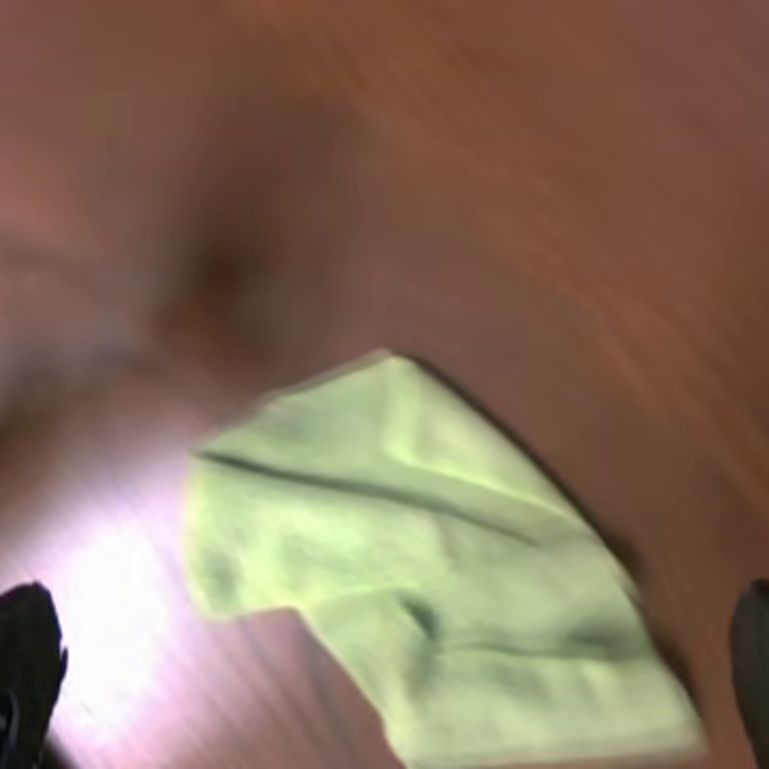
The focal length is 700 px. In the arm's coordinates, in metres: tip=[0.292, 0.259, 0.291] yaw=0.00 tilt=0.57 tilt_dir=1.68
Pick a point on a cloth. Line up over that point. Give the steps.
Cloth: at (379, 522)
Spot straight below the gripper: (422, 521)
Offset right in the image ≈ -0.024 m
Offset up in the image ≈ 0.000 m
Image right, in the arm's axes = (cos(yaw), sin(yaw)) = (cos(0.00), sin(0.00)) = (1.000, 0.000)
Image up, in the arm's axes = (-sin(yaw), cos(yaw)) = (0.000, 1.000)
Move = offset right × image right + offset up × image up = -0.024 × (1.000, 0.000) + 0.000 × (0.000, 1.000) = (-0.024, 0.000) m
Target = tip + move = (0.292, 0.259) + (-0.024, 0.000) = (0.268, 0.259) m
Distance to move = √((-0.024)² + 0.000²) = 0.024 m
Lined up to begin with (within 0.02 m)? 0.024 ≥ 0.02, so no
